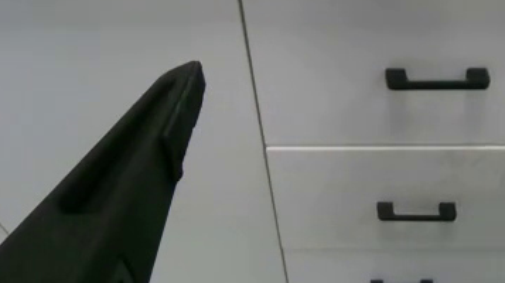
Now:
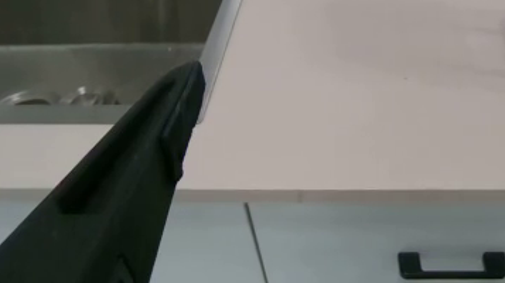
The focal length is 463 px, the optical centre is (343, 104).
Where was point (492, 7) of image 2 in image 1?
out of view
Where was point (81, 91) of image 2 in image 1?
out of view
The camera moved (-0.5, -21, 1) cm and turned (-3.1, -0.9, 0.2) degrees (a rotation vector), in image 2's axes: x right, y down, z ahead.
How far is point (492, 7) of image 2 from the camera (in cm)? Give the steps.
In image 1: out of view, so can't triangulate
Depth by eye: about 51.4 cm
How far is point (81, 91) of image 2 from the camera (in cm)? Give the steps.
In image 1: out of view, so can't triangulate
Depth by eye: about 65.0 cm
